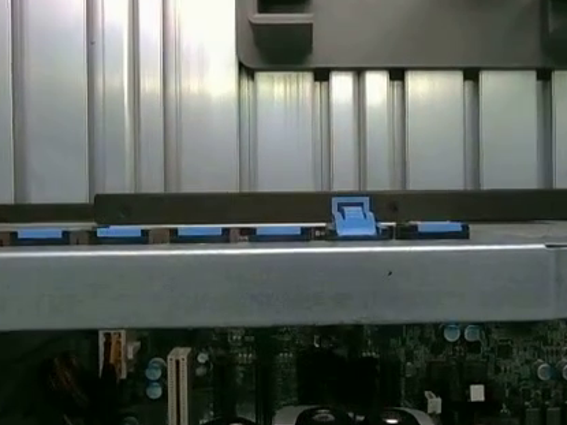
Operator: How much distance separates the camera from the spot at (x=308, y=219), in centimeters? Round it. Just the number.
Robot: 27
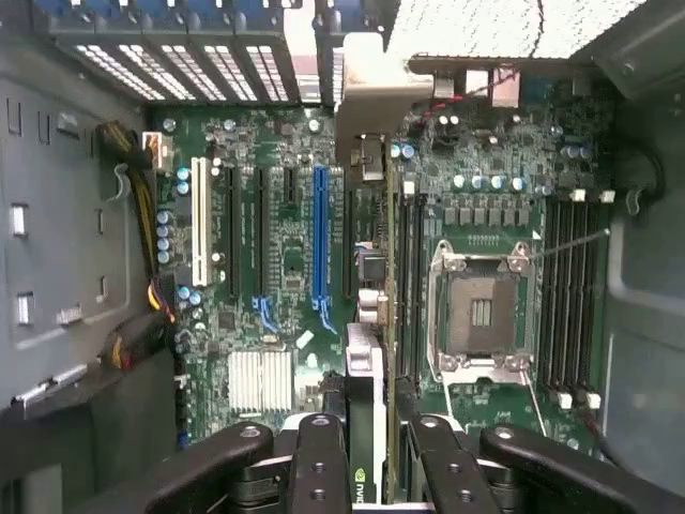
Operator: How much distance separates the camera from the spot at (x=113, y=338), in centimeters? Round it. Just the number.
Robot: 24
